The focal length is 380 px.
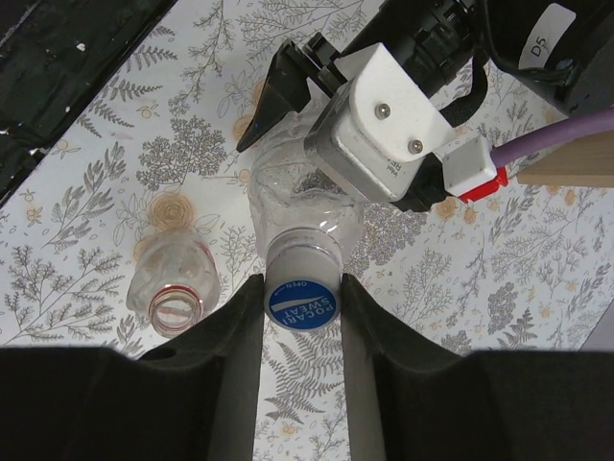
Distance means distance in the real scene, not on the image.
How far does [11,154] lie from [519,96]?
53.8 centimetres

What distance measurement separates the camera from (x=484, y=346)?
1.669 feet

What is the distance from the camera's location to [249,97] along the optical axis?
35.8cm

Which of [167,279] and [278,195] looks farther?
[167,279]

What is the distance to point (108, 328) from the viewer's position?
13.75 inches

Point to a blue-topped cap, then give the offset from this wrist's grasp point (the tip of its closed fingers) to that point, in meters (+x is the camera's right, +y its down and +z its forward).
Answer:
[302,305], offset (0.000, 0.006, -0.017)

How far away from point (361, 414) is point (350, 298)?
0.05m

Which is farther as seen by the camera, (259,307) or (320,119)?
(320,119)

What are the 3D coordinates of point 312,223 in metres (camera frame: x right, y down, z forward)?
(0.002, -0.005, 0.157)

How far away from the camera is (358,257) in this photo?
0.42m

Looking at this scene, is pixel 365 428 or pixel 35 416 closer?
pixel 35 416

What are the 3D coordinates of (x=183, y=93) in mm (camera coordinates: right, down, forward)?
(-111, -127, 338)

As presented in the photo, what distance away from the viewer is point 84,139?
31.9 centimetres

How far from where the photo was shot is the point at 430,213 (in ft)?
1.46

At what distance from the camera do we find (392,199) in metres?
0.15

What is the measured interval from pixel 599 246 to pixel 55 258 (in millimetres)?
692

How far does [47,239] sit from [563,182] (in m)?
0.53

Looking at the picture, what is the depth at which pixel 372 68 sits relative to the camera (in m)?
0.14
